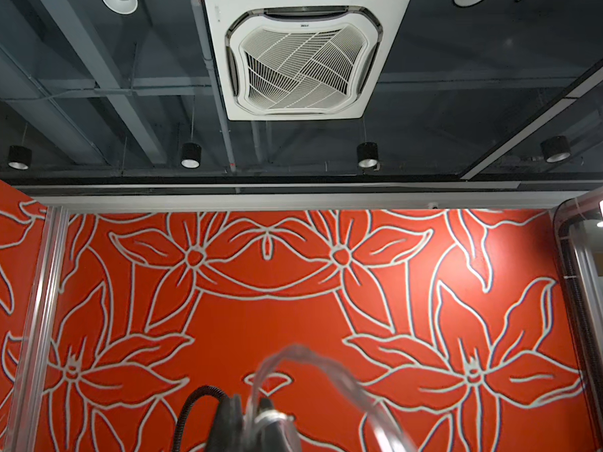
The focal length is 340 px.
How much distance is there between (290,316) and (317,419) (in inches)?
6.69

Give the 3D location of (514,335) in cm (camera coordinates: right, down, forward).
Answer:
(38.3, 18.9, 69.4)

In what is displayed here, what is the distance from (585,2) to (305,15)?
2253 millimetres

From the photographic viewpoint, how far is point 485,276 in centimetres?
71.7

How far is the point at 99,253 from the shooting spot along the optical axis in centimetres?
64.5

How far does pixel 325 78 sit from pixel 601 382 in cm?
175.8

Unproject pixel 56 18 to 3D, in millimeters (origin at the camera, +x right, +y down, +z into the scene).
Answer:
(-1405, -1117, 1751)

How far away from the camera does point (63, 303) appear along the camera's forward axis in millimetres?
613

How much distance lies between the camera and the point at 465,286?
2.317 ft

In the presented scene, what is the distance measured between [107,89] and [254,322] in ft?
8.01

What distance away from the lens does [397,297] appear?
0.69 meters

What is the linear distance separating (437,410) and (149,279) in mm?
574

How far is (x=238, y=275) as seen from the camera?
0.66 meters

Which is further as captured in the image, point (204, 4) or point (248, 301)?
point (204, 4)

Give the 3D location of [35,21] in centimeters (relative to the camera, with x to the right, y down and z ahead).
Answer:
(-204.6, -147.2, 231.8)

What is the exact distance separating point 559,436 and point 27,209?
1017mm

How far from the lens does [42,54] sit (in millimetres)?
2344

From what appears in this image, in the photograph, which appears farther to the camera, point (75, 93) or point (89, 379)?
point (75, 93)

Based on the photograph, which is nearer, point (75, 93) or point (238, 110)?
point (238, 110)

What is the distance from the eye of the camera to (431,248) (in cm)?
71.8

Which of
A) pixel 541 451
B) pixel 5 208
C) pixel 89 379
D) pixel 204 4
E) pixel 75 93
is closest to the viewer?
pixel 5 208

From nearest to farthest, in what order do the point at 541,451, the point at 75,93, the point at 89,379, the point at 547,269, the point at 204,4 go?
the point at 89,379 → the point at 541,451 → the point at 547,269 → the point at 204,4 → the point at 75,93

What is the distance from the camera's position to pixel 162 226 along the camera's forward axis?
0.67 metres
